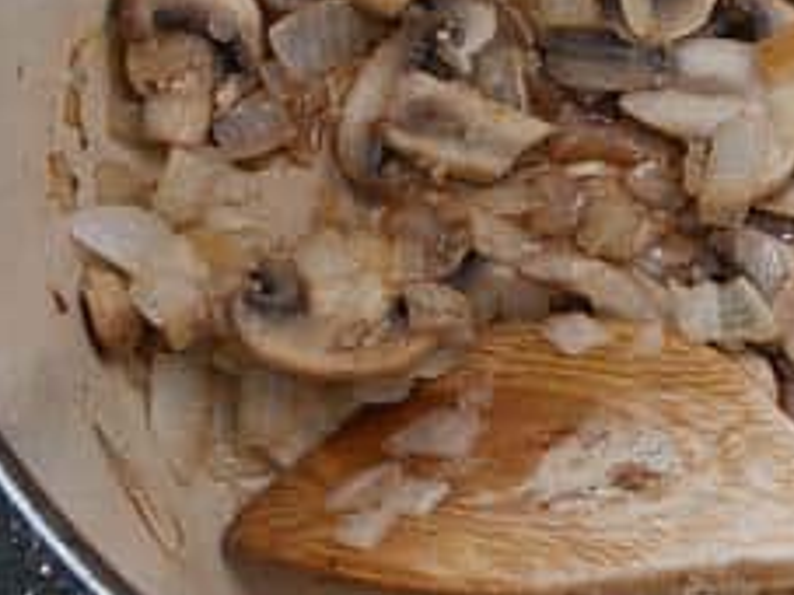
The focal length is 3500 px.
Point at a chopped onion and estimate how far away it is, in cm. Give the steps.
Position in the image: (152, 267)
Endpoints: (96, 208), (204, 323)
Span in the image = √((204 − 96)² + (323 − 208)²) = 158 px
Actual span ≈ 2.2 cm
Depth = focal length × actual span / span in the image = 3500 × 2.2 / 158 = 48.7 cm
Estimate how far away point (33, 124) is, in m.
0.471
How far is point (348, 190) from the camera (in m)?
0.506
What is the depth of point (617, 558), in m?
0.446
